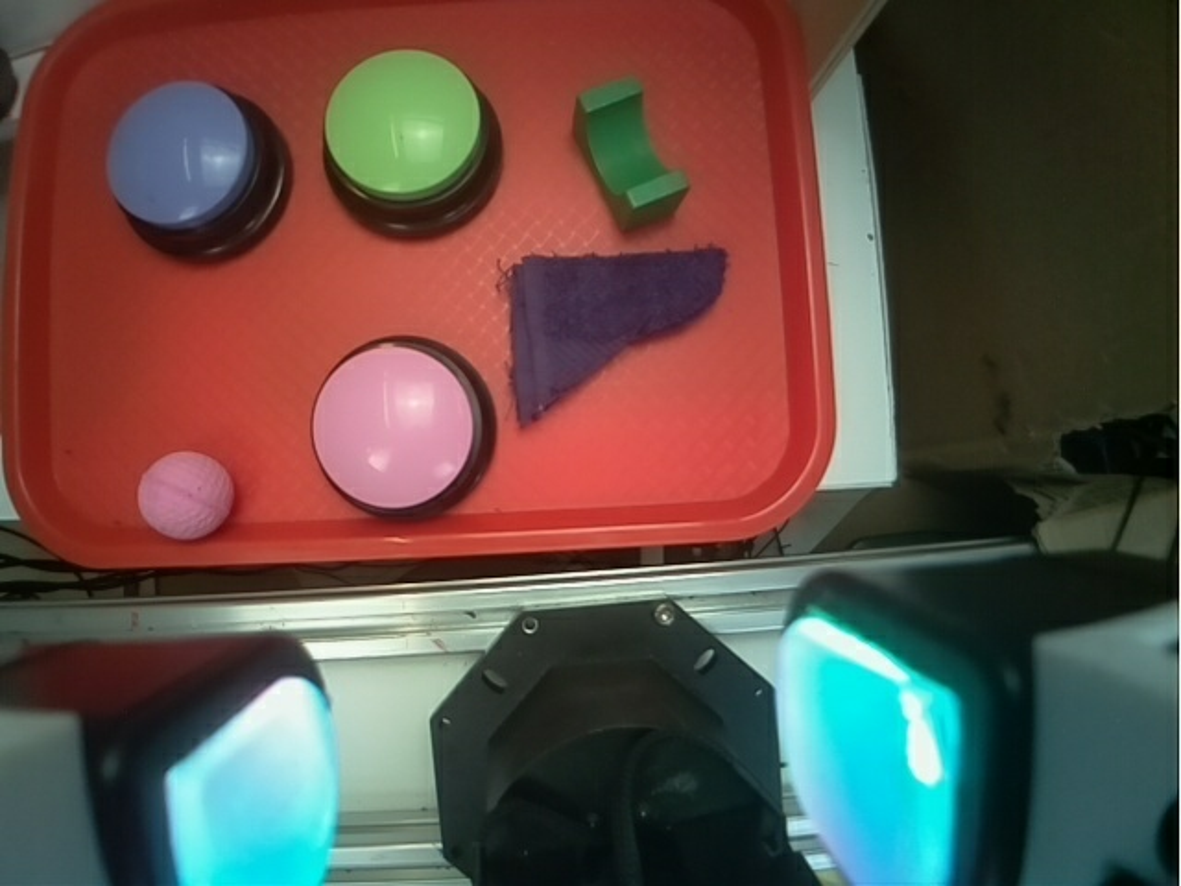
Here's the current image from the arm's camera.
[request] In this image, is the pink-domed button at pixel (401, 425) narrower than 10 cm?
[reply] yes
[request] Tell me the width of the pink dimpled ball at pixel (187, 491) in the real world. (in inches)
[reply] 1.6 in
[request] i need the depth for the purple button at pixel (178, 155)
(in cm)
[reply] 26.4 cm
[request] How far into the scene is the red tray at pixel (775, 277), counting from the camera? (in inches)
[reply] 11.9 in
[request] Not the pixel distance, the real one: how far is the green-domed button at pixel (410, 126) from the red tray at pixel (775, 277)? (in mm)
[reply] 188 mm
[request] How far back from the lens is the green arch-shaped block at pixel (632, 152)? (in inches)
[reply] 11.2 in
